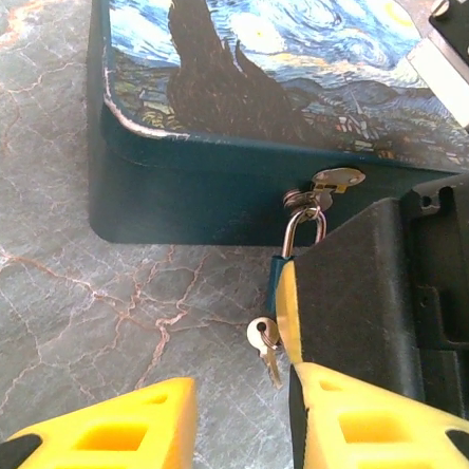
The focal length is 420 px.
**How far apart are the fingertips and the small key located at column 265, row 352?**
8.9 centimeters.

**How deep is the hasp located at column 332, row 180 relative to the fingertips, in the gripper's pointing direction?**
8.3 centimeters.

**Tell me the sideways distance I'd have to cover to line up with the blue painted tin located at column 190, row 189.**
1.9 centimeters to the left.

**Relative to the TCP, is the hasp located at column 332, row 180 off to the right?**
Yes.

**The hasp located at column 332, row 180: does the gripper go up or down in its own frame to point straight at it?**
Up.

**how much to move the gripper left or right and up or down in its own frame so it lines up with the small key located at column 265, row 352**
1.0 centimeters to the right and 5.3 centimeters down.

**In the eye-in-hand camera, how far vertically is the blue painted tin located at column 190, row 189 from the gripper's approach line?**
2.1 centimeters up.

